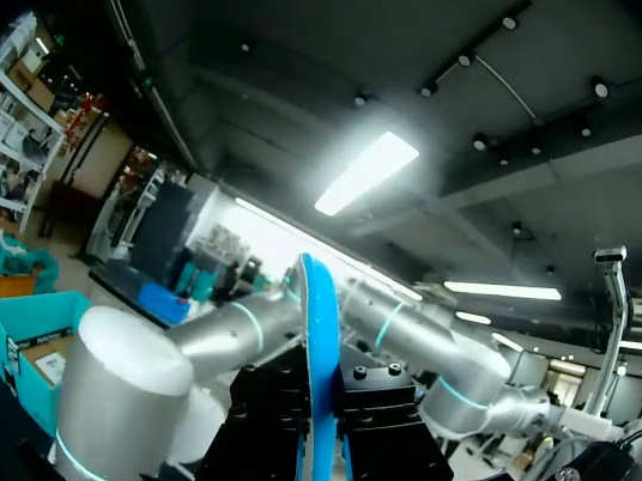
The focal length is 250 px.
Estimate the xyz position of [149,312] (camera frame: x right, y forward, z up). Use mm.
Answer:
(-1047, 1235, -425)

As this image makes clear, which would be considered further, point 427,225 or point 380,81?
point 427,225

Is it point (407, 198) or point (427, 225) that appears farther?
point (427, 225)

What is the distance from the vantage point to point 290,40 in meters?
1.734

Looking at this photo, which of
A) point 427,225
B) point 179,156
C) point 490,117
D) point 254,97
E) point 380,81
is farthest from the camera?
point 179,156

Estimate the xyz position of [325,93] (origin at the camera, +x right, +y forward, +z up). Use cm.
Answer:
(4.1, 222.8, 146.8)

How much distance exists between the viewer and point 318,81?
6.953 feet

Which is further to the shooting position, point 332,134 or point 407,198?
point 407,198

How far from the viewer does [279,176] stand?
4197 mm

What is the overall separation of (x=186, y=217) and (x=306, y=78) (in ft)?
5.632

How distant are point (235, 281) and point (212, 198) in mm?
1712

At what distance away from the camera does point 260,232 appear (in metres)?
4.635

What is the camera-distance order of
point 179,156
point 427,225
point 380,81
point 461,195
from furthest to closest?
point 179,156
point 427,225
point 461,195
point 380,81

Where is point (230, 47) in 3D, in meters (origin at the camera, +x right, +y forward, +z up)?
(-0.948, 1.973, 2.066)

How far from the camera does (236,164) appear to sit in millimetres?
4504

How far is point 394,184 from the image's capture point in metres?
2.977

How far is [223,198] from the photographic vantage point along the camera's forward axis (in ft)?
15.089

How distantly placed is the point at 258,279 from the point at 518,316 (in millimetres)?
5164

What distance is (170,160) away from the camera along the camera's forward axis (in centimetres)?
397.3

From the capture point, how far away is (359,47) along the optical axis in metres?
1.580

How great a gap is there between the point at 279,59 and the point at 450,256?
12.054ft

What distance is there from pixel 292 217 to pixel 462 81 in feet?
11.750

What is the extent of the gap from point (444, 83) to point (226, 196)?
4170 mm
